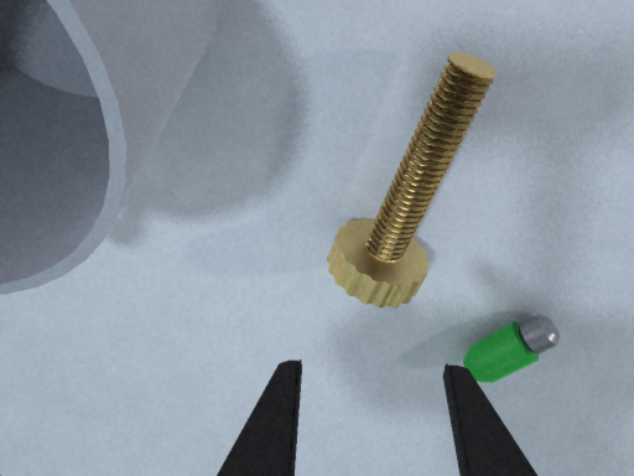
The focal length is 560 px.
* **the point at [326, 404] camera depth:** 315 millimeters
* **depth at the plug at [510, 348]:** 254 millimeters
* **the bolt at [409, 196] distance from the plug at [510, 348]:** 106 millimeters
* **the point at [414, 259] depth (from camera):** 218 millimeters
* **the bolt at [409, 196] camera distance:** 193 millimeters
